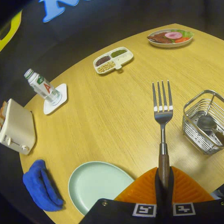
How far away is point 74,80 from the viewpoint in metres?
0.526

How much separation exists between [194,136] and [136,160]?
0.137 metres

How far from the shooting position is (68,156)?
33.8 cm

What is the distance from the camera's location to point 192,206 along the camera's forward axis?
0.047 meters

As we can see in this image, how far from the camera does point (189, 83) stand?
0.977 ft

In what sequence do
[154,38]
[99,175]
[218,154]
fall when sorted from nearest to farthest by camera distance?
[218,154] → [99,175] → [154,38]

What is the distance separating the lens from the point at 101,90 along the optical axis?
0.420 m

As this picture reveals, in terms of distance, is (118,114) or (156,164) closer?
(156,164)

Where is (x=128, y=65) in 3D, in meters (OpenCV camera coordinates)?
(0.048, -0.187, 0.440)

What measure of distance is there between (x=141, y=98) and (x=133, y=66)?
166mm

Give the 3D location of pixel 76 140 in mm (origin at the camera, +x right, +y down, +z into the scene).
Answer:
(-109, 88, 354)

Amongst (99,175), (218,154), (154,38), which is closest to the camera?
(218,154)

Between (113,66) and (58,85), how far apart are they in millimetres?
297

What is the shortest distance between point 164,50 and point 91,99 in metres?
0.338

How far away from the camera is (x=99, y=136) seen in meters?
0.332

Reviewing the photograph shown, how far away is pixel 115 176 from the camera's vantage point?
252mm

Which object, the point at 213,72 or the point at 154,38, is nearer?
the point at 213,72

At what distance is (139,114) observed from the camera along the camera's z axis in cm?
31.6

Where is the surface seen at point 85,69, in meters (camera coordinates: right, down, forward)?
(-0.136, -0.207, 0.547)

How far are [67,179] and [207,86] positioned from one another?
1.603 ft

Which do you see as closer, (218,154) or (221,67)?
(218,154)

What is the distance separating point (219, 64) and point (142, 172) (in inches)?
17.06

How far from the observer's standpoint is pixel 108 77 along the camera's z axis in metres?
0.442
